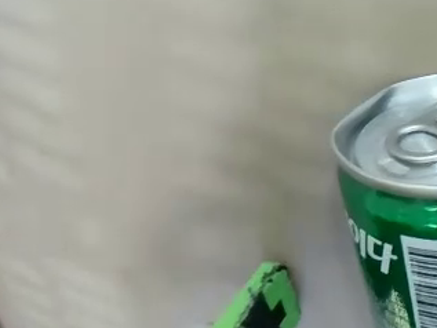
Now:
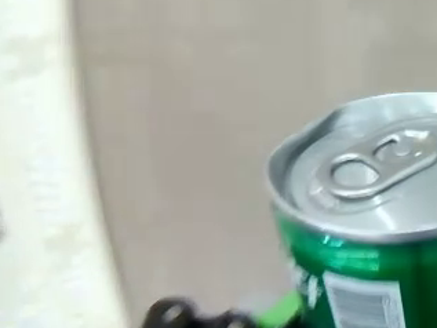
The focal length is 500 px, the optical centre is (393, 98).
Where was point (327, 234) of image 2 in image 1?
moved
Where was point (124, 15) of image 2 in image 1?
[32, 146]
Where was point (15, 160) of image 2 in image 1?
out of view
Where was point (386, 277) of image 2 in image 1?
moved
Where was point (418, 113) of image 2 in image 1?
moved
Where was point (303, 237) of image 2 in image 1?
on the gripper
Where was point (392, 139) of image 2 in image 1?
moved
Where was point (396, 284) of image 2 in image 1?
moved
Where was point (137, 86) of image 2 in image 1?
[93, 292]
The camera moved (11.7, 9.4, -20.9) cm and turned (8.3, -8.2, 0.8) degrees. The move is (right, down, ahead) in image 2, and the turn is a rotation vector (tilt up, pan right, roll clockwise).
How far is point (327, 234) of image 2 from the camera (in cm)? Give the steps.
In image 1: it moved, so can't triangulate
Estimated depth ≈ 9.0 cm
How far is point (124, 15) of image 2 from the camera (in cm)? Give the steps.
In image 1: (32, 146)
Lens distortion: too large to triangulate
Estimated depth ≈ 33.5 cm
